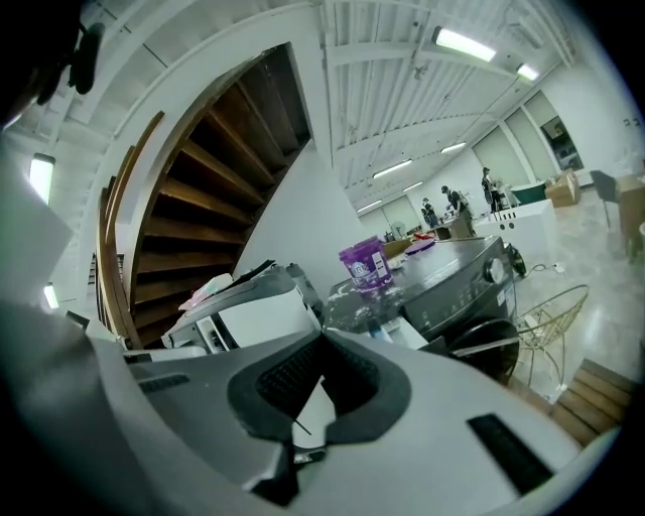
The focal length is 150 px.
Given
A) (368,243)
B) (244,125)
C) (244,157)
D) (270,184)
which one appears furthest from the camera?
(270,184)

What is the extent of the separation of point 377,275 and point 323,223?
1.376 meters

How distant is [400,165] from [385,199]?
1.233 metres

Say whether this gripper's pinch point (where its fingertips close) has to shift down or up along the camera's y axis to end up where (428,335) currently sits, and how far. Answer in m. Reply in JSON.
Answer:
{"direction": "down", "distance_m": 0.136}

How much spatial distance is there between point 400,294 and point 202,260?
1.667 metres

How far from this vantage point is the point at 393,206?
14.532 ft

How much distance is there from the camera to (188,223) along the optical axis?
1.004m

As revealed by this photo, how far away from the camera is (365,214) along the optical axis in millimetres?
4474

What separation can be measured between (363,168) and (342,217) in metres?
2.303

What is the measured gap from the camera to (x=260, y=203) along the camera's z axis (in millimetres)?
1666

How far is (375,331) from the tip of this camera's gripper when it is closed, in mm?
308

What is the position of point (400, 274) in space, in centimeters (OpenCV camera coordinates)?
(27.9, 6.7, 50.0)

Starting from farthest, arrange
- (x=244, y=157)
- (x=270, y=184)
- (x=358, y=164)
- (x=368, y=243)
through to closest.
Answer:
(x=358, y=164) → (x=270, y=184) → (x=244, y=157) → (x=368, y=243)

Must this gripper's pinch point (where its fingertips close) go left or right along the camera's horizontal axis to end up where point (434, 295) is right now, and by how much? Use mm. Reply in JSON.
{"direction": "right", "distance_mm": 267}

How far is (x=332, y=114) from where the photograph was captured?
1278mm

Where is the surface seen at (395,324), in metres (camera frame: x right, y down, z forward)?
(0.185, 0.171, 0.340)

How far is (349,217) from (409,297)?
158.7 centimetres

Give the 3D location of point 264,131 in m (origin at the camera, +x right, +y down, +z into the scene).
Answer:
(-0.495, -1.083, 1.065)

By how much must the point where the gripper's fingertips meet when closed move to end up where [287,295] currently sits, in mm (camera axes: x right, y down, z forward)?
(-129, 109, 487)

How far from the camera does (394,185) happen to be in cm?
409.7

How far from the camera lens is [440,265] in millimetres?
383

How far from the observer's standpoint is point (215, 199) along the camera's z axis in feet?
3.726

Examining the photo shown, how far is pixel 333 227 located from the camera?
1783mm

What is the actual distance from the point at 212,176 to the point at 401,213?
488.7 centimetres

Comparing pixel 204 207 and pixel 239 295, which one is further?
pixel 204 207

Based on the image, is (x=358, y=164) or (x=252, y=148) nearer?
(x=252, y=148)

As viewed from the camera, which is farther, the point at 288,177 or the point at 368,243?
the point at 288,177
